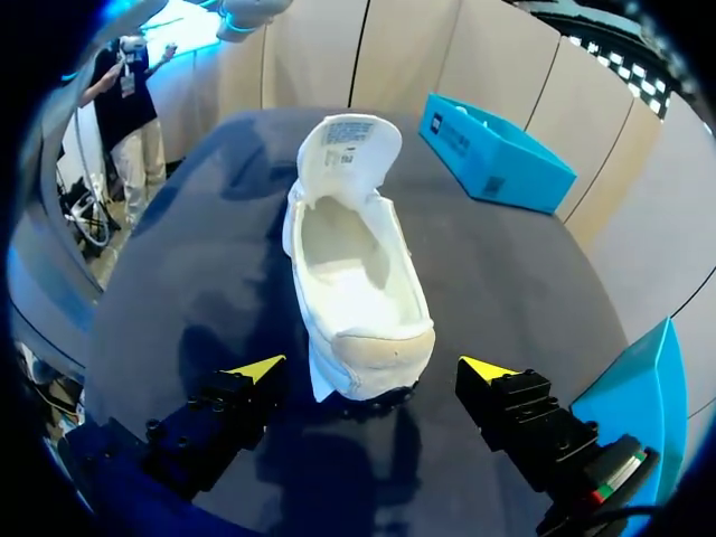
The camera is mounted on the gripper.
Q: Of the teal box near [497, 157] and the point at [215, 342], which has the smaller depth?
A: The point at [215, 342] is the nearer one.
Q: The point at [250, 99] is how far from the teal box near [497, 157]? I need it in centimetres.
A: About 191.0 cm.
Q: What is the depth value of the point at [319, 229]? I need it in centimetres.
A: Maybe 25.0 cm.
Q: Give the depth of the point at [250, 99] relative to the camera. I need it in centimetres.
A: 126.8 cm from the camera.
